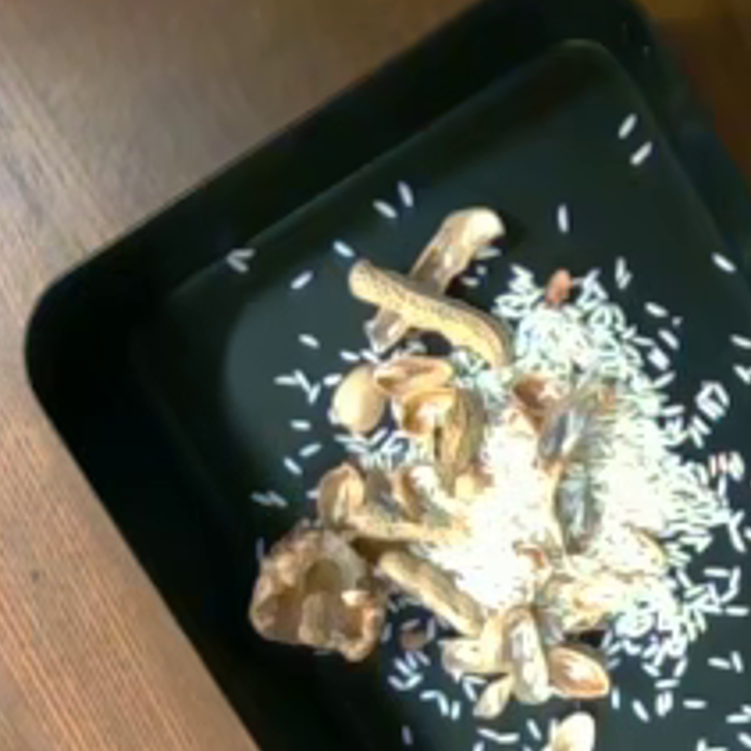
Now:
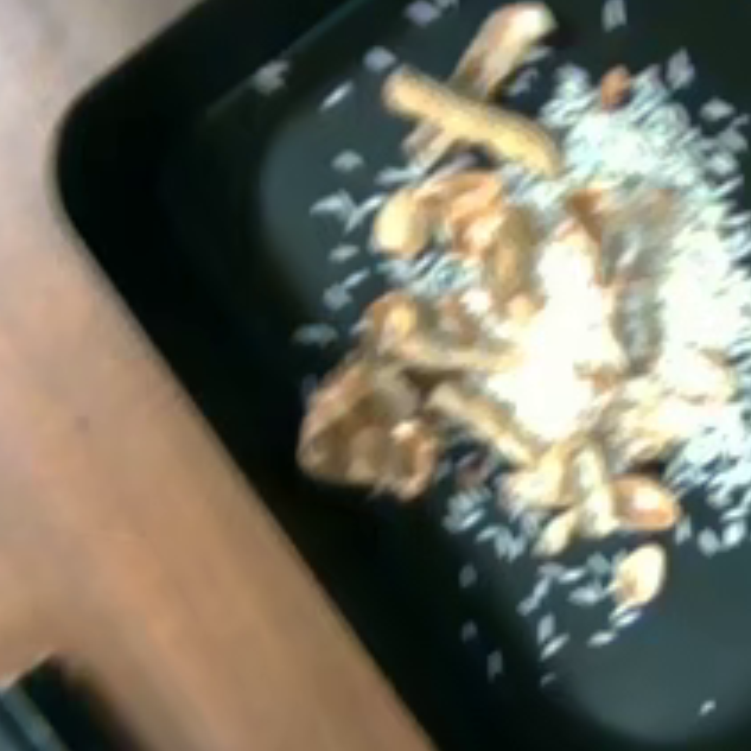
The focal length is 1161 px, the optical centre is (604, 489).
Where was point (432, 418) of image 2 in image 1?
[379, 585]
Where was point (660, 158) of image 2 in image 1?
[602, 351]
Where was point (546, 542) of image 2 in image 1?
[483, 707]
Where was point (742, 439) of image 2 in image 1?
[673, 614]
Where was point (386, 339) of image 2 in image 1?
[338, 509]
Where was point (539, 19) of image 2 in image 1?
[491, 222]
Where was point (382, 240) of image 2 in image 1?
[338, 415]
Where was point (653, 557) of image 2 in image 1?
[585, 723]
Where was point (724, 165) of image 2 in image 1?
[661, 360]
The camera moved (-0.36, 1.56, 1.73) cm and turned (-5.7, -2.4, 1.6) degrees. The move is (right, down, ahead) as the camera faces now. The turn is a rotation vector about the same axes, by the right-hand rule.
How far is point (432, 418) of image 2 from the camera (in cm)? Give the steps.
In image 1: (379, 585)
Lens distortion: small
Without the rotation = (379, 585) rotated by (5.7, 2.4, -1.6) degrees = (431, 475)
Shift in y = 475 - 418 = 57 px
Pixels from centre = 475 - 489 = -14 px
Depth = (focal length * move down - pixels from centre * move ahead) / shift = (1161 * 1.56 - (-14) * 1.73) / 57 = (1811.16 - (-24.22)) / 57 = 1835.38 / 57 = 32.2 cm
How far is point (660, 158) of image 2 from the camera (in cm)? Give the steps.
In image 1: (602, 351)
Lens distortion: small
Without the rotation = (602, 351) rotated by (5.7, 2.4, -1.6) degrees = (646, 231)
Shift in y = 231 - 158 = 73 px
Pixels from centre = 231 - 489 = -258 px
Depth = (focal length * move down - pixels from centre * move ahead) / shift = (1161 * 1.56 - (-258) * 1.73) / 73 = (1811.16 - (-446.34)) / 73 = 2257.5 / 73 = 30.9 cm
